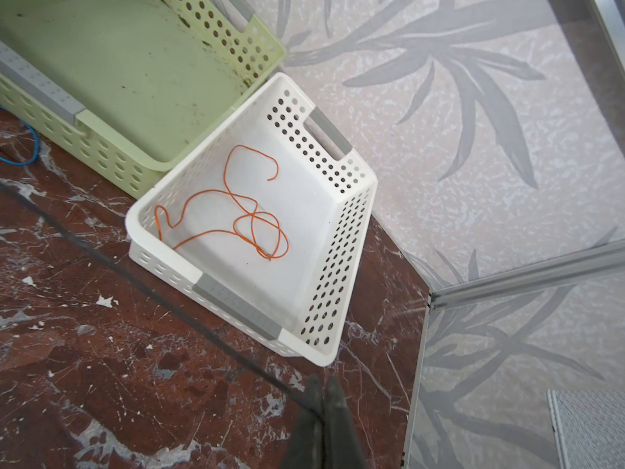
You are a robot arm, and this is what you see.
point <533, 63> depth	0.347 m.
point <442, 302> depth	0.602 m.
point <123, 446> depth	0.208 m.
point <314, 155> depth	0.432 m.
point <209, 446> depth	0.241 m.
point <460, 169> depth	0.461 m.
